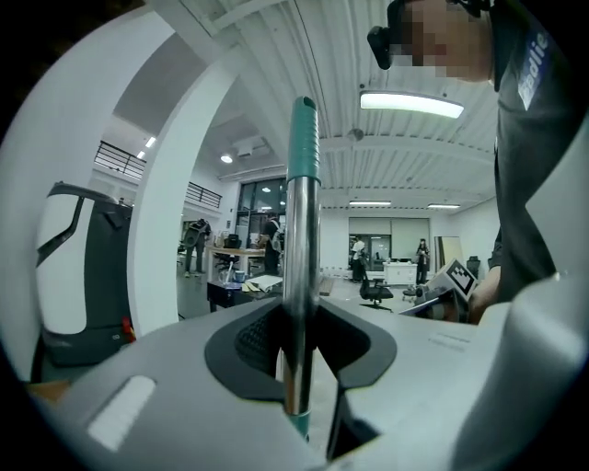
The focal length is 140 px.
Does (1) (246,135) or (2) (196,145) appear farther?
(1) (246,135)

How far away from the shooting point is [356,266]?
15.119ft

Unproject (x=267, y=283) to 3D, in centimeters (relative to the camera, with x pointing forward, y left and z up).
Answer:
(109.8, 23.7, -43.9)

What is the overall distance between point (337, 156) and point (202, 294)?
11.147ft

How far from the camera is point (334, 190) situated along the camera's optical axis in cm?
373.2

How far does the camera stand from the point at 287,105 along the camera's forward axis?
4.476 feet

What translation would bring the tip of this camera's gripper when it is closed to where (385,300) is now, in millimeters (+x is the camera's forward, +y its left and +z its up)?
(2641, -2102, -1588)

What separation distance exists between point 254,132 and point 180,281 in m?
5.665

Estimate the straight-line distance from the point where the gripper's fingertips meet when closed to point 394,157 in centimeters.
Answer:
302.4

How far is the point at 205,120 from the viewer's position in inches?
24.29

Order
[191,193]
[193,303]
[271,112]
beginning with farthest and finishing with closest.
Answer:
[191,193] → [193,303] → [271,112]

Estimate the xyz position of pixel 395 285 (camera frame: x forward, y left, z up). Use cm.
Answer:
(375.6, -321.2, -176.7)

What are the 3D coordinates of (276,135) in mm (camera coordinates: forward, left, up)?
(1655, 262, 1298)

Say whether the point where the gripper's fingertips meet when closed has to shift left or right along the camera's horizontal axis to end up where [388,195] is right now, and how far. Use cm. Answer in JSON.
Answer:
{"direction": "right", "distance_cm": 260.7}

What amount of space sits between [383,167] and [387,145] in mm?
967

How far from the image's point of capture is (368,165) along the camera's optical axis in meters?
2.456

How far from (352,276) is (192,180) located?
8.074 meters

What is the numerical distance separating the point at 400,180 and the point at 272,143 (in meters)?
3.025

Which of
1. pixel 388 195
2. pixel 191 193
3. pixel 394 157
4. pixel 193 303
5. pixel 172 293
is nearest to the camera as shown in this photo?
pixel 172 293

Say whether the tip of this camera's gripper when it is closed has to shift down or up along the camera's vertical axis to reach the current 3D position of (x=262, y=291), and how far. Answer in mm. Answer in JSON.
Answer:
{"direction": "down", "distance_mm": 355}

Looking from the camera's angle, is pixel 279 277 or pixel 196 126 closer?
pixel 196 126

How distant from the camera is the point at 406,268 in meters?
3.635

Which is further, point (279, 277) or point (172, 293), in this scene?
point (279, 277)

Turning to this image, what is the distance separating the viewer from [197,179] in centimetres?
566.6

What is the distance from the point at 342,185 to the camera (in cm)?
345.8

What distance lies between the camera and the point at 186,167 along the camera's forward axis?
0.571m

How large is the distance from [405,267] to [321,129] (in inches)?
176.65
